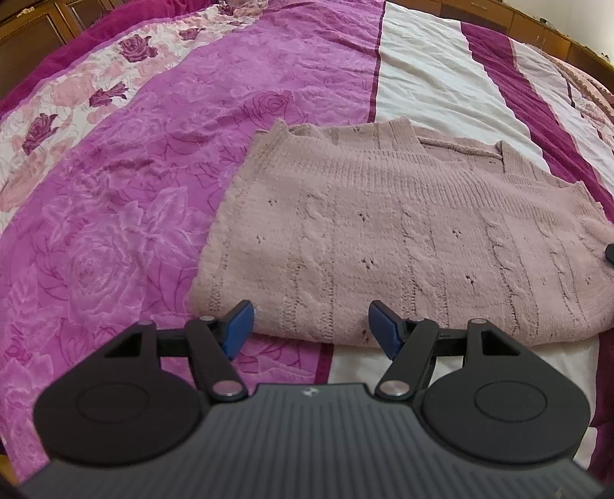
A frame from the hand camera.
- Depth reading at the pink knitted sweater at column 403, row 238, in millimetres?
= 216
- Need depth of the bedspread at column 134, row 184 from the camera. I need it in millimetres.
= 264
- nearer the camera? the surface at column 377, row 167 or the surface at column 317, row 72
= surface at column 377, row 167
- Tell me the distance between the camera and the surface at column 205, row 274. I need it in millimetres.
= 172
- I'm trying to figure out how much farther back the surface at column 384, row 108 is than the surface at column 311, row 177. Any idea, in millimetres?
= 117
